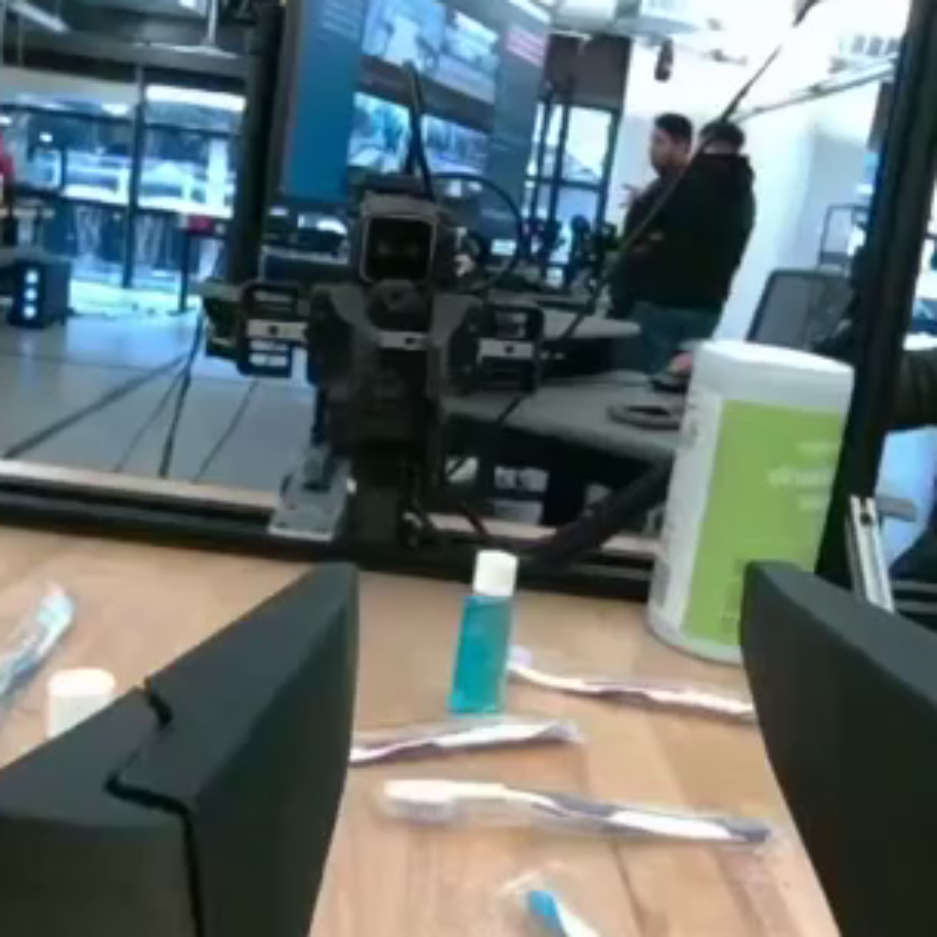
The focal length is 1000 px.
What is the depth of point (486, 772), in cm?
49.8
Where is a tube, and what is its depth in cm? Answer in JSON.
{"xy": [483, 637], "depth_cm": 55.1}
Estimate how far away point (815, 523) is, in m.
0.671
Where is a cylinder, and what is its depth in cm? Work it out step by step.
Position in the image: (754, 499)
Edges: (715, 659), (777, 349)
Size in pixels = sqrt((777 - 715)**2 + (659 - 349)**2) = 316 px
Physical size ~ 21.3 cm
Depth = focal length * physical size / size in pixels = 1000 * 21.3 / 316 = 67.4 cm
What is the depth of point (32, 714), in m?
0.493
